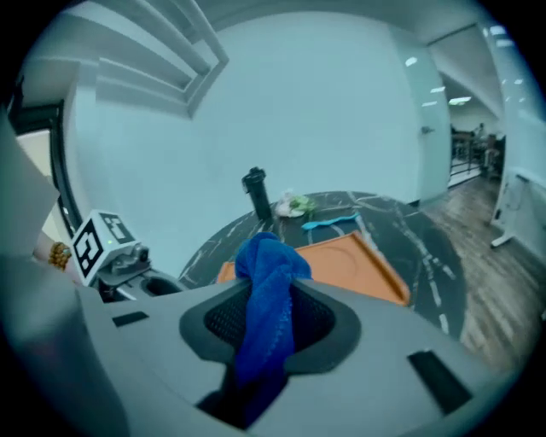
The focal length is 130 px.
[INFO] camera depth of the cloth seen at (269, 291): 8.0 cm.
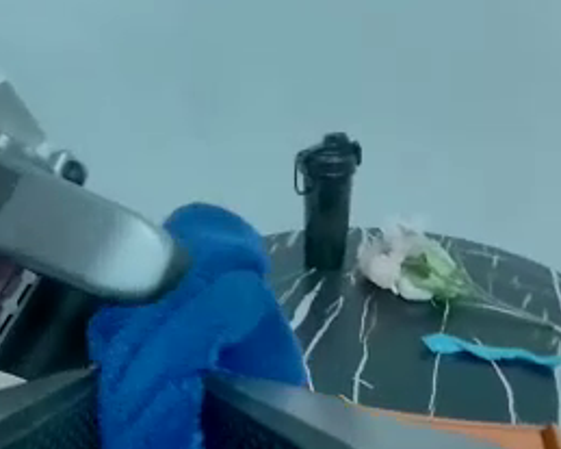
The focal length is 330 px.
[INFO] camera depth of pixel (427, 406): 32.4 cm.
